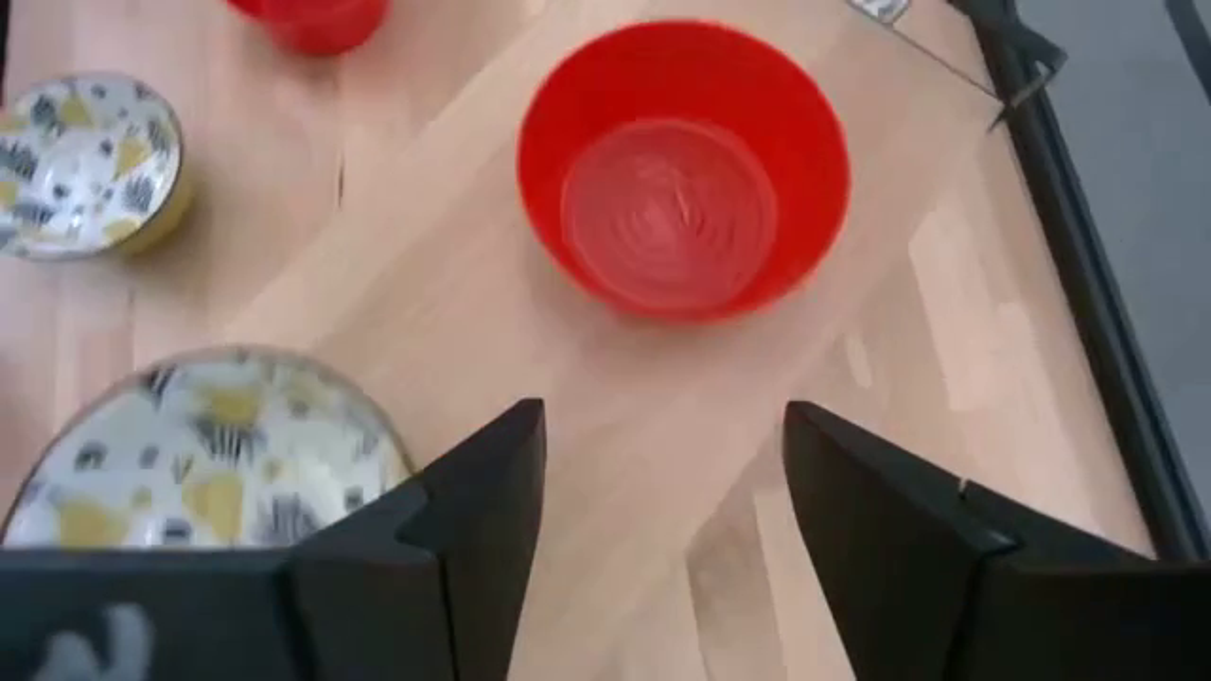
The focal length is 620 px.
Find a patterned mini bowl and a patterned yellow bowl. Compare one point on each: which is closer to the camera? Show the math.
Patterned mini bowl: at (233, 447), depth ≈ 22.5 cm
Patterned yellow bowl: at (95, 171), depth ≈ 41.2 cm
Compare the depths: 22.5 < 41.2
Answer: patterned mini bowl
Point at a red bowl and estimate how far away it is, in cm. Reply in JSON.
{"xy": [684, 161], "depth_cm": 26.0}
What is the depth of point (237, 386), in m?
0.214
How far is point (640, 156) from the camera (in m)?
0.260
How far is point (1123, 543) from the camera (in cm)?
38.1
